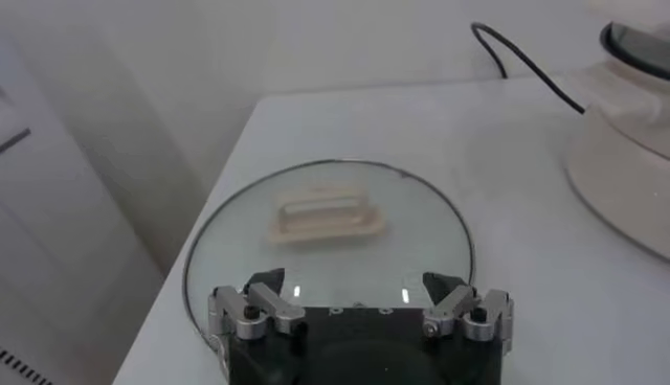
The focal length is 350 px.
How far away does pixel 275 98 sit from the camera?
2.103ft

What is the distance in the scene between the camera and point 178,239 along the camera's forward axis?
91.3 centimetres

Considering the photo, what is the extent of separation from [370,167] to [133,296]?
0.57 meters

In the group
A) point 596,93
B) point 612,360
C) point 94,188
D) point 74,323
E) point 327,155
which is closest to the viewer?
point 612,360

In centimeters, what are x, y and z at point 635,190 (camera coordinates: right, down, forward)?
(26.0, -0.3, 29.6)

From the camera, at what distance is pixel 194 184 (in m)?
0.80

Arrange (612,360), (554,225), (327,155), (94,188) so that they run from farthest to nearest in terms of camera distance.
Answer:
(94,188)
(327,155)
(554,225)
(612,360)

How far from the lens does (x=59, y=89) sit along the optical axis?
0.66 metres

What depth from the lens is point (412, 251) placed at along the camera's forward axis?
0.33 metres

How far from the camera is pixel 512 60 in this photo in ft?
1.99

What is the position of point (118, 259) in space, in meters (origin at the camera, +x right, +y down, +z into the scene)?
(-0.416, 0.125, 0.651)

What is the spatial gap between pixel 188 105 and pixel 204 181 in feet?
0.61

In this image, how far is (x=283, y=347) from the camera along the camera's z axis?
0.14 meters

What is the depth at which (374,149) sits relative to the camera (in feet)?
1.57

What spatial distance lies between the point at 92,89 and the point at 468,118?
689 millimetres

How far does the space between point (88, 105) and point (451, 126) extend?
68.8cm

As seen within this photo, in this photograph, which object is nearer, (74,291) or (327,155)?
(327,155)

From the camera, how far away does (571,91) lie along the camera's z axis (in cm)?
56.6

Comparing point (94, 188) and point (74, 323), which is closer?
point (74, 323)

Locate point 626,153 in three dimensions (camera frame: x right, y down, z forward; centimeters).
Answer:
(25.3, -3.6, 29.8)

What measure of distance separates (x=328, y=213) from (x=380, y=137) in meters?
0.22

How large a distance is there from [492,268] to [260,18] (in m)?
0.52

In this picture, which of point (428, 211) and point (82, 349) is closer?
point (428, 211)
